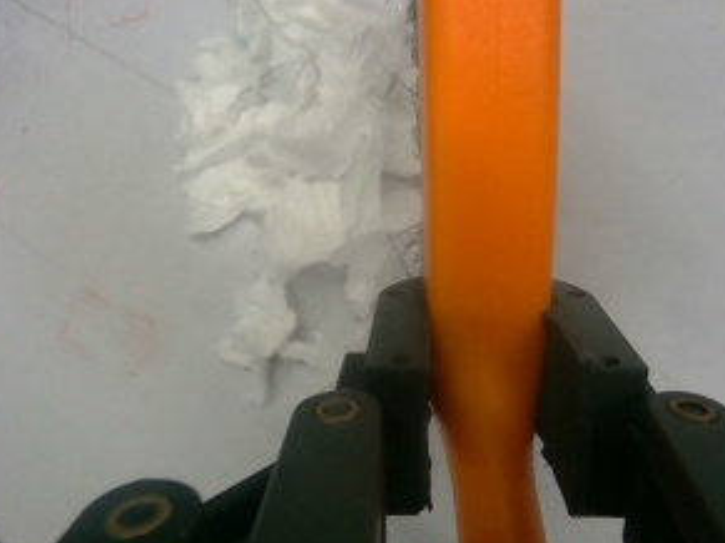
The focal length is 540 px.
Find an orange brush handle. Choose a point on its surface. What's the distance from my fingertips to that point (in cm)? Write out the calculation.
Where the fingertips would meet: pixel (475, 324), depth ≈ 11.2 cm
Orange brush handle: pixel (489, 33), depth ≈ 8.2 cm
Ahead = object depth - fingertip depth = 8.2 - 11.2 = -3.0 cm
Right of the fingertips ≈ 0.0 cm
Down from the fingertips ≈ -4.6 cm
Total distance = sqrt(ahead^2 + right^2 + down^2) = sqrt((-3.0)^2 + 0.0^2 + (-4.6)^2) = 5.5 cm
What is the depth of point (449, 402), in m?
0.10
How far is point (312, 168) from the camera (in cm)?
21.4
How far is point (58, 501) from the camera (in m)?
0.22
